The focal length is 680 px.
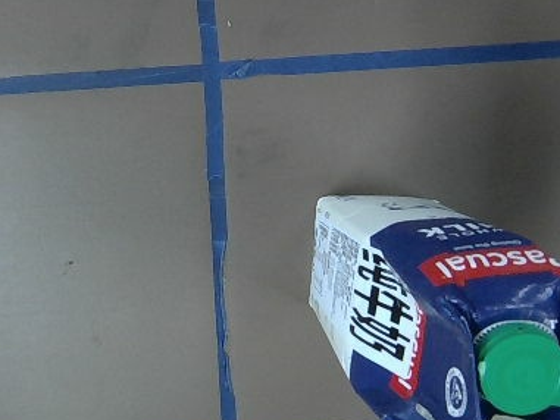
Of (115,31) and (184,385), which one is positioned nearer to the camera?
(115,31)

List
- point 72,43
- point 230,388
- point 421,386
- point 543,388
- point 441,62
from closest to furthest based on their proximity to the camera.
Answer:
point 543,388
point 421,386
point 72,43
point 441,62
point 230,388

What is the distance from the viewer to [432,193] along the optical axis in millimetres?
425

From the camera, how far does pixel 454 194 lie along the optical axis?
0.426 meters

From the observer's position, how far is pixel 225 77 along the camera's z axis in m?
0.394

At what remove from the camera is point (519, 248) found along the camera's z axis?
0.268 metres

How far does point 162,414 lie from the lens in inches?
17.17

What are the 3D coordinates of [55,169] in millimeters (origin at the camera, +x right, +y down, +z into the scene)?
(-133, -24, 394)

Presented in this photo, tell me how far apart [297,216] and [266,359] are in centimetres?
9.6

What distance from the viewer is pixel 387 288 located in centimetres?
30.5

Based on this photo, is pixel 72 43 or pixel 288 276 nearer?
pixel 72 43

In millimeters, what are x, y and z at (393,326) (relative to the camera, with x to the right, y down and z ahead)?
(49, 51, 300)

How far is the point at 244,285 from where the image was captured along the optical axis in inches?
16.67

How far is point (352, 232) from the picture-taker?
341mm

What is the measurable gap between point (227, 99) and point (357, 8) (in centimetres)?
9.0

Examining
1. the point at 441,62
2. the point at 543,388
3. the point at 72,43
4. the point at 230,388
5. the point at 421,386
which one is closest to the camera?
the point at 543,388

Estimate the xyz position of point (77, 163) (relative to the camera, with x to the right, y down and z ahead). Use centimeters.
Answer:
(-12.0, -2.8, 39.5)

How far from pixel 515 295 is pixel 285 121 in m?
0.192

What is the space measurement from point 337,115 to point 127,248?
0.150m

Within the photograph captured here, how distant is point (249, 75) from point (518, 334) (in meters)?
0.220

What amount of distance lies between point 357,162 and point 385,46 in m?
0.069

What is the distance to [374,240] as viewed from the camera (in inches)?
12.26

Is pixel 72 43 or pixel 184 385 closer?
pixel 72 43
